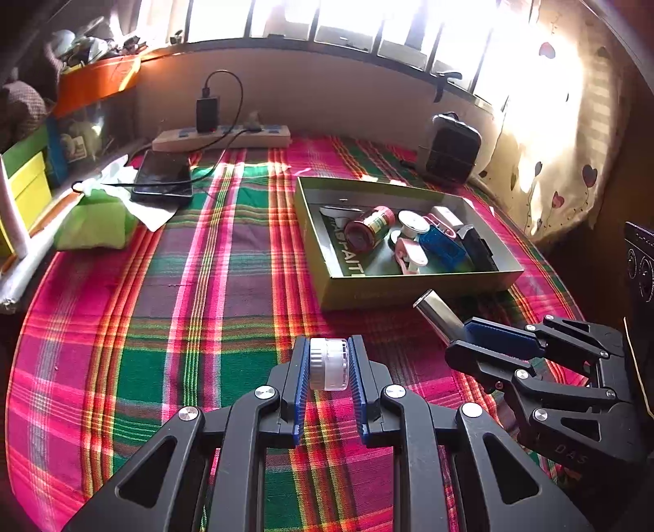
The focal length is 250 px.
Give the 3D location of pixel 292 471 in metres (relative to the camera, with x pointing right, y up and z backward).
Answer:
(-0.019, -0.106, -0.108)

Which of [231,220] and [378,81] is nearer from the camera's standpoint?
[231,220]

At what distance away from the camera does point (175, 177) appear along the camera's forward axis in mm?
254

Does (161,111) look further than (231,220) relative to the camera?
Yes

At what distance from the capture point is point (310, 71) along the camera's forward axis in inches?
15.74

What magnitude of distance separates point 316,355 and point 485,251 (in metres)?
0.24

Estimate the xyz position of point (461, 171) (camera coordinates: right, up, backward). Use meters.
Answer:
(0.259, 0.205, -0.402)

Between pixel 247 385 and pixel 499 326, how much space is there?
16.1 cm

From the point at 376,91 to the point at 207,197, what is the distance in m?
0.45

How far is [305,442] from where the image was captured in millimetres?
121

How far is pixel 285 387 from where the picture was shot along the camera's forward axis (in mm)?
83

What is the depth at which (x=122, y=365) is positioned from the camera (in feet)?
0.40

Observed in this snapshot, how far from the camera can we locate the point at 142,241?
7.75 inches

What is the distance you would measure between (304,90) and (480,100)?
0.47 meters

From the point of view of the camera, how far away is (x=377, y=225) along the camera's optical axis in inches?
8.64

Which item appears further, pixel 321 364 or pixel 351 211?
pixel 351 211

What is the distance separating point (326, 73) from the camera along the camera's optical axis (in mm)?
406

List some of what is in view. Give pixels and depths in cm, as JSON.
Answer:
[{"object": "small white round container", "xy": [329, 363], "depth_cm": 11.0}, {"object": "plaid tablecloth", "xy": [196, 311], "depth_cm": 16.5}]
